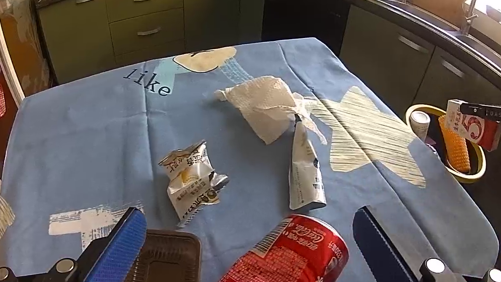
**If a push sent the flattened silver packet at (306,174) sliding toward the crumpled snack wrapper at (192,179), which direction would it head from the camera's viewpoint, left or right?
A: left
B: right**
A: left

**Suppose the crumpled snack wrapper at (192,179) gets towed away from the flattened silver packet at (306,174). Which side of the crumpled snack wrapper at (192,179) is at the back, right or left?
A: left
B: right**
B: right

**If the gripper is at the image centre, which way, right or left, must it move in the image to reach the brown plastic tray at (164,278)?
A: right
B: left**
B: left

